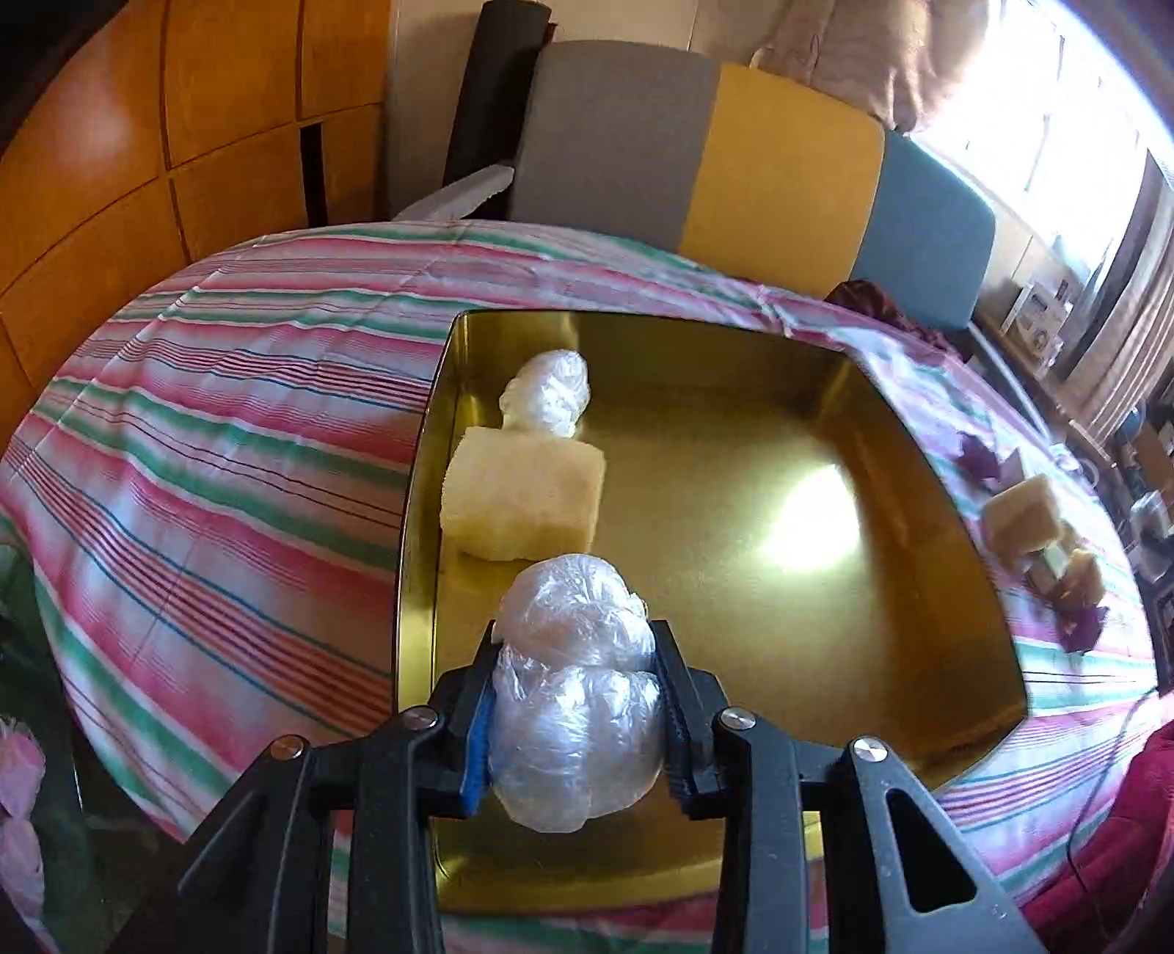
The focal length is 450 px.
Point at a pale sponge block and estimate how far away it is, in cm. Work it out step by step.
Position in the image: (525, 500)
Edge pixels: (443, 487), (598, 507)
Size in the image = √((598 − 443)² + (507 − 487)²) = 156 px
True size ≈ 6.2 cm
Distance = focal length × true size / size in the image = 450 × 6.2 / 156 = 17.9 cm
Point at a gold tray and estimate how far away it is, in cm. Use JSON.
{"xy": [947, 529], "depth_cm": 19.0}
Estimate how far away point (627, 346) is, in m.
0.262
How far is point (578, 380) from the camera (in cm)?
23.3
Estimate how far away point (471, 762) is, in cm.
7.0
